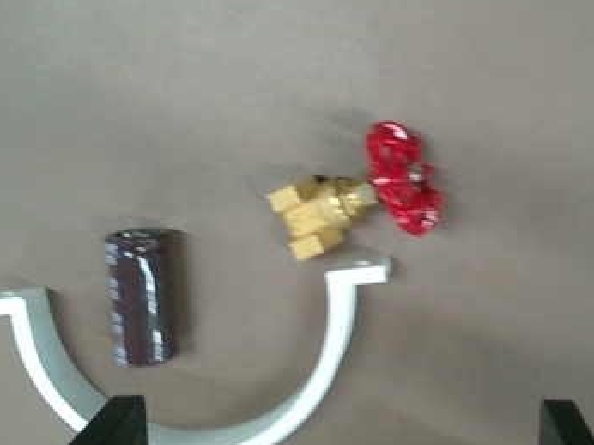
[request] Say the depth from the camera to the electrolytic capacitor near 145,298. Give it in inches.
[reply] Measured from the camera, the electrolytic capacitor near 145,298 is 12.1 in away.
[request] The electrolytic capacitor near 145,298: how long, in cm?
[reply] The true length of the electrolytic capacitor near 145,298, not its pixel size, is 6.4 cm.
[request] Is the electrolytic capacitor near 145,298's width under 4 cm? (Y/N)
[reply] Y
